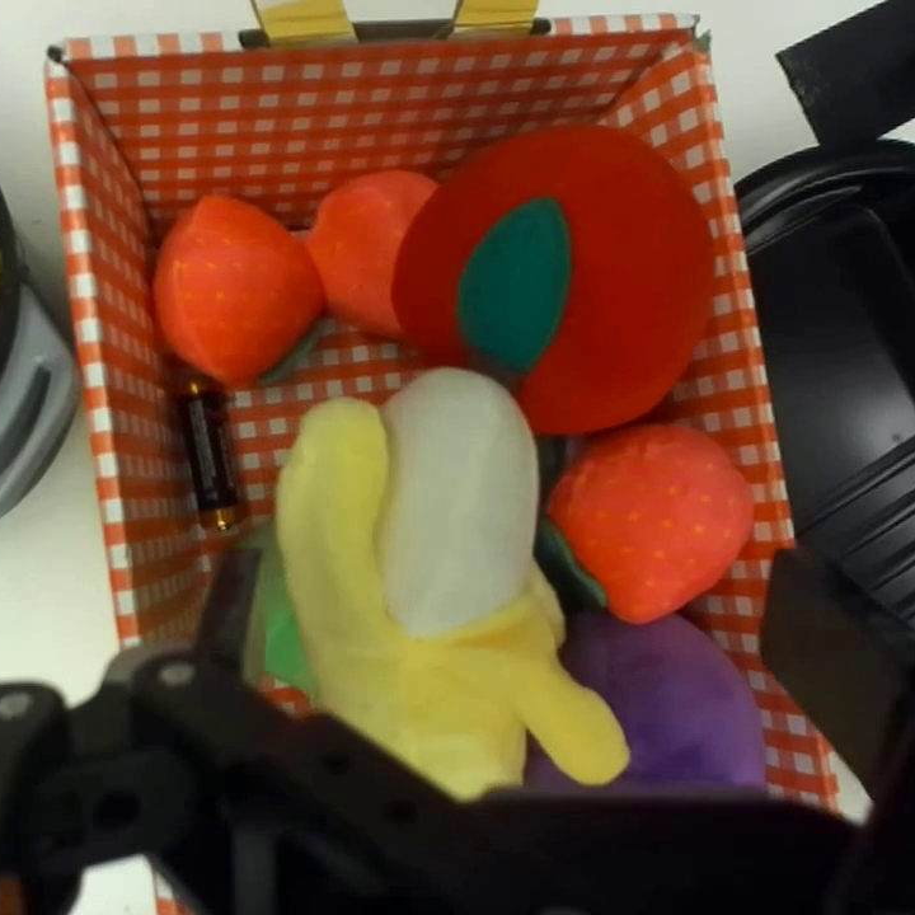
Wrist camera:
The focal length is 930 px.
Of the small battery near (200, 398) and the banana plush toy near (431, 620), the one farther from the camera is the small battery.
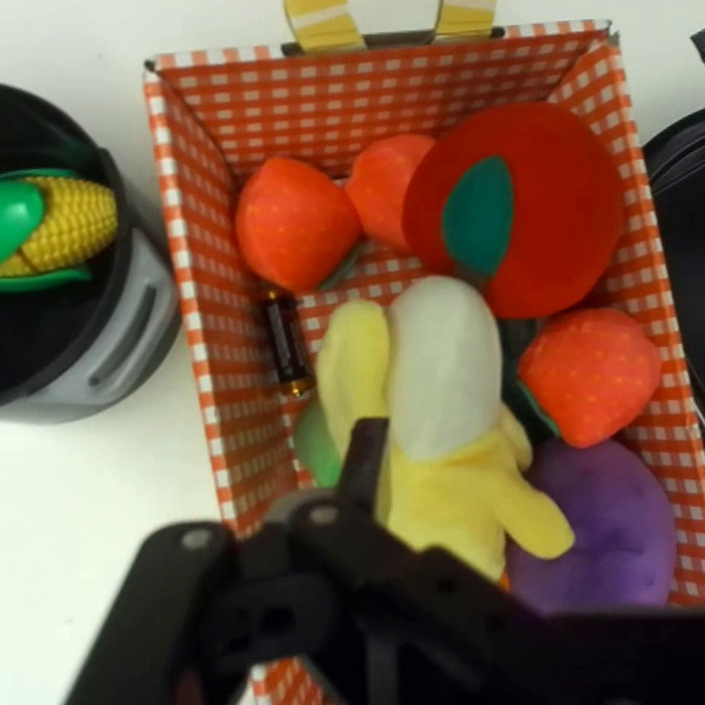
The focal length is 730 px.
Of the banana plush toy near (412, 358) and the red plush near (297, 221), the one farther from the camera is the red plush.
